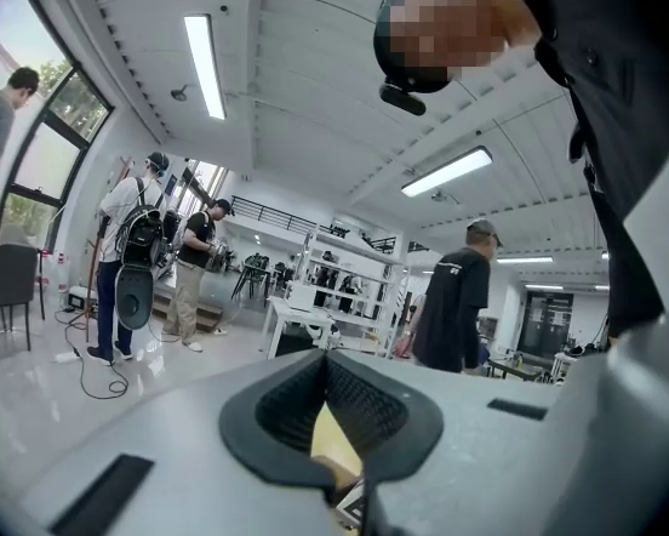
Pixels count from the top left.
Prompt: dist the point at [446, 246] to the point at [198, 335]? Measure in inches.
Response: Roughly 215.9 inches

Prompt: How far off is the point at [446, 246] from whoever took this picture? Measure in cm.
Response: Roughly 437.1 centimeters

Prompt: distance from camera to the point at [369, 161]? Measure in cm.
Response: Roughly 239.7 centimeters

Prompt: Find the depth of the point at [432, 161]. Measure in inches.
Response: Roughly 79.8 inches

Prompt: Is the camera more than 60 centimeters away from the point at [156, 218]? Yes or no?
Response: Yes

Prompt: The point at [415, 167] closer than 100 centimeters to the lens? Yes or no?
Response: No

